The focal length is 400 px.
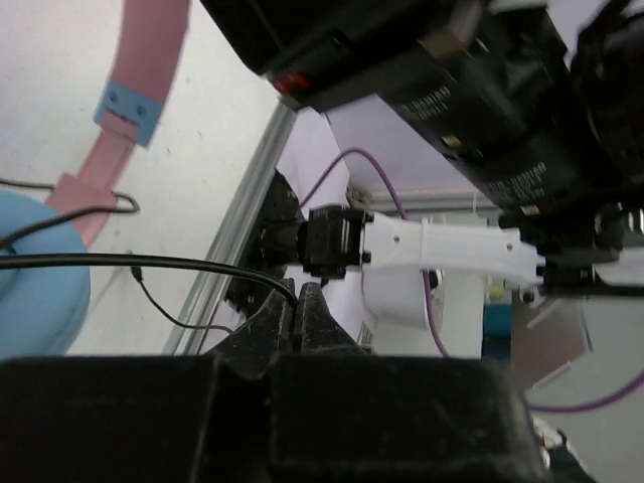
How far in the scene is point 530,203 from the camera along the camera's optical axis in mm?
179

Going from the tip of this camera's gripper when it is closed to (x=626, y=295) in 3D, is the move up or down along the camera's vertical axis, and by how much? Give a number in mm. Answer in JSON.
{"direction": "down", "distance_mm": 31}

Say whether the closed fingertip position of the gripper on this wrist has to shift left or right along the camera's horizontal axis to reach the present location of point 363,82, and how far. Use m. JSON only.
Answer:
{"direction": "right", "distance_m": 0.021}

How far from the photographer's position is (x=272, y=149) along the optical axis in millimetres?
564

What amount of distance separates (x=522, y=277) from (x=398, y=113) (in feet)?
1.133

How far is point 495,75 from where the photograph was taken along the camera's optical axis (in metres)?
0.132

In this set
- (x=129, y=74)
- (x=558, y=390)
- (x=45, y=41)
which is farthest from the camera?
(x=558, y=390)

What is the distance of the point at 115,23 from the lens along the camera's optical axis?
0.331m

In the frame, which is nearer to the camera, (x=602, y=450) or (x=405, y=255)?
(x=405, y=255)

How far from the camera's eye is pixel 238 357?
7.7cm

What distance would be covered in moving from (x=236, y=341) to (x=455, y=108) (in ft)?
0.362

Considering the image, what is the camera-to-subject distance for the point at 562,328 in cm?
72.6

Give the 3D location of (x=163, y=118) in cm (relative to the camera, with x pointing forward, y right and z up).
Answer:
(38.0, -14.6, 12.3)

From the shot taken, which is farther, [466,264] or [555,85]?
[466,264]

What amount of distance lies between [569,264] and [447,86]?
14.6 centimetres

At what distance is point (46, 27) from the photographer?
282 mm

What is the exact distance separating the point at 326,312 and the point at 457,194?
27.48 inches

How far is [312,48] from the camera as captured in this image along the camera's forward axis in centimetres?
13.1

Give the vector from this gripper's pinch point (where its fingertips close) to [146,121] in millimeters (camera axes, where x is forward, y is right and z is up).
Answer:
(44, -77, 78)

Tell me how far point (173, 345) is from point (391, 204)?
0.551 m

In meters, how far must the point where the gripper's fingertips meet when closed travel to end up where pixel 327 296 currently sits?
0.603

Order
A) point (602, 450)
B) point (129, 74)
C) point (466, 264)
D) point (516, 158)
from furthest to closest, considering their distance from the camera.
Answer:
point (602, 450) → point (466, 264) → point (129, 74) → point (516, 158)

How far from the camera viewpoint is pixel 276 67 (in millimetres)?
149

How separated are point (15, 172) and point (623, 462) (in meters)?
2.419

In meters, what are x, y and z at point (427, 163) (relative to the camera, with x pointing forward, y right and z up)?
(0.733, 0.210, 0.152)

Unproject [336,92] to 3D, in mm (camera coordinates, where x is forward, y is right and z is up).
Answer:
(139, 8, 54)

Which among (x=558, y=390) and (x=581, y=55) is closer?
(x=581, y=55)
